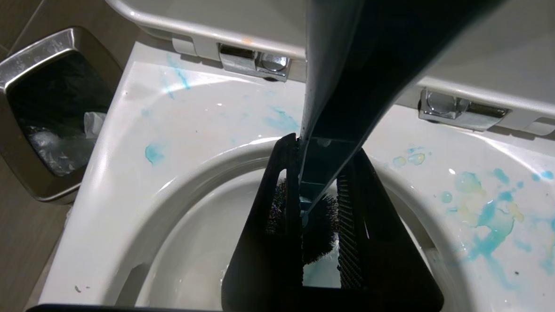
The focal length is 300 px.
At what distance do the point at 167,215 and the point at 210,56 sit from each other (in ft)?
0.470

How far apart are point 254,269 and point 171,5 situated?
211 millimetres

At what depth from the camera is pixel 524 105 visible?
20.9 cm

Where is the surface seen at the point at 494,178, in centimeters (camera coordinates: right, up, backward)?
(17.8, -1.8, -24.0)

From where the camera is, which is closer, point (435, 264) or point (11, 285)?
point (435, 264)

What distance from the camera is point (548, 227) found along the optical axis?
230mm

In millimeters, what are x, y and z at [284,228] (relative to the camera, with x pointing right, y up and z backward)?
(2, -21, -88)

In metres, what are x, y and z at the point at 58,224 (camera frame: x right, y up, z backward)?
(-0.472, -0.148, -0.660)

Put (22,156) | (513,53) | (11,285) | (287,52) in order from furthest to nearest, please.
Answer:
(11,285) → (22,156) → (287,52) → (513,53)

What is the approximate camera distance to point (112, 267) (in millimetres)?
235

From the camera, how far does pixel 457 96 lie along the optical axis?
220 mm

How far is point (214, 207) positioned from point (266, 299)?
10.04 inches

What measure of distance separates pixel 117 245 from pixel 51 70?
362mm

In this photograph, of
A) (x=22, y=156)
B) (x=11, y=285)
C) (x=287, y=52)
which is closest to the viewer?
(x=287, y=52)

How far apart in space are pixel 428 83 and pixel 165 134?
21.3 cm

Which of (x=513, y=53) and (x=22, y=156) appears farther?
(x=22, y=156)

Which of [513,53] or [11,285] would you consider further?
[11,285]

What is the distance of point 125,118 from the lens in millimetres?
266

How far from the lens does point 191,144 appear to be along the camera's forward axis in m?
0.259

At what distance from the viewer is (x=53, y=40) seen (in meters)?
0.437

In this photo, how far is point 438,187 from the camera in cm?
24.1

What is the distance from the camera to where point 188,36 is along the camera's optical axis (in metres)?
0.246

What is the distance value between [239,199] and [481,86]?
240 millimetres
